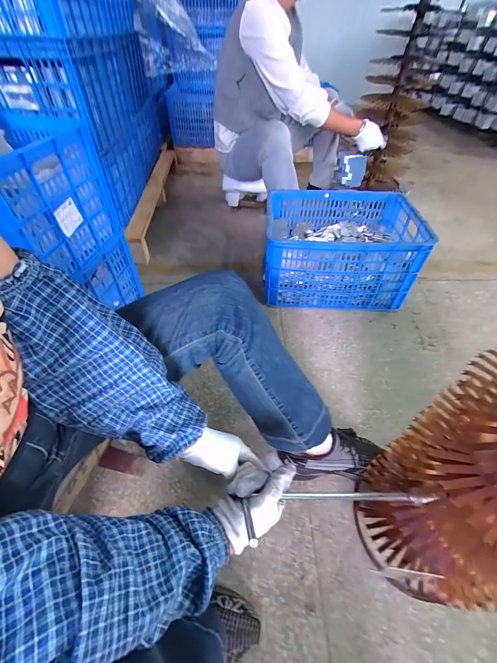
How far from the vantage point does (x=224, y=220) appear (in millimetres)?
1393

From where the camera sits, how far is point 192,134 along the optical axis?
1.630 m

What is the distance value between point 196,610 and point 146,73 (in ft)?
6.470

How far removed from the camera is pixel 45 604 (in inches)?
7.71

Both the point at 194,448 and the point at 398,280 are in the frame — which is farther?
the point at 398,280

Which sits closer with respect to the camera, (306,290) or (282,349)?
(282,349)

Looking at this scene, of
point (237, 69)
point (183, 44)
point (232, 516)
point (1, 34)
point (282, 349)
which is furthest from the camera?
point (183, 44)

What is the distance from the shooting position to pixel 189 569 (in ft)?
1.015

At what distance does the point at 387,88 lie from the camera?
0.967m

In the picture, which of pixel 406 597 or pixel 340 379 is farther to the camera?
pixel 340 379

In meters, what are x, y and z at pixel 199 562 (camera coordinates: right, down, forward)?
(-0.053, 0.250, 0.306)

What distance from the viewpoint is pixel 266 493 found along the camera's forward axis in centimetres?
37.1

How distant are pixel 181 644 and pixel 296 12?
62.18 inches

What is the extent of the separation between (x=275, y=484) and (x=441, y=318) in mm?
864

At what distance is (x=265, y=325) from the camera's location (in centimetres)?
45.2

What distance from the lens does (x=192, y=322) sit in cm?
39.2

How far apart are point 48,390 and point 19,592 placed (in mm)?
177

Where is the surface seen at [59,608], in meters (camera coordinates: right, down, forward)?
(-0.132, 0.194, 0.198)

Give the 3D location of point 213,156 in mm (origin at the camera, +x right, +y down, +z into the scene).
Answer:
(-205, -1037, 1680)

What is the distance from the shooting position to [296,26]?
98.8 cm

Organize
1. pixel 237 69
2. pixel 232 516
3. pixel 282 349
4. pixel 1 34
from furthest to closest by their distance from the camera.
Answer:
pixel 237 69
pixel 1 34
pixel 282 349
pixel 232 516

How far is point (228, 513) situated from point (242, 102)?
127.3cm

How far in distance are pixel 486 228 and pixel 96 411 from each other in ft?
5.700
